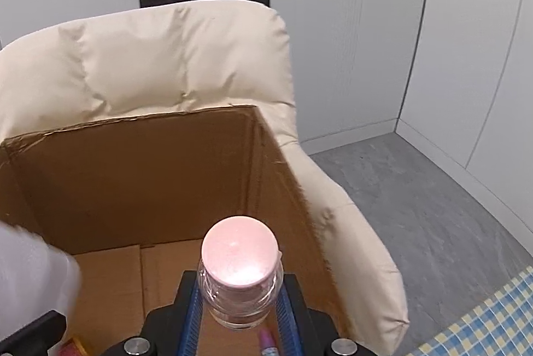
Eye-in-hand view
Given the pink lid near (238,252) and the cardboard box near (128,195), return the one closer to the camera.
The pink lid.
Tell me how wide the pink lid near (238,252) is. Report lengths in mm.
About 21 millimetres.
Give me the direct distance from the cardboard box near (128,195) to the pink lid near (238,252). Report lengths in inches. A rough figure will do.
About 13 inches.
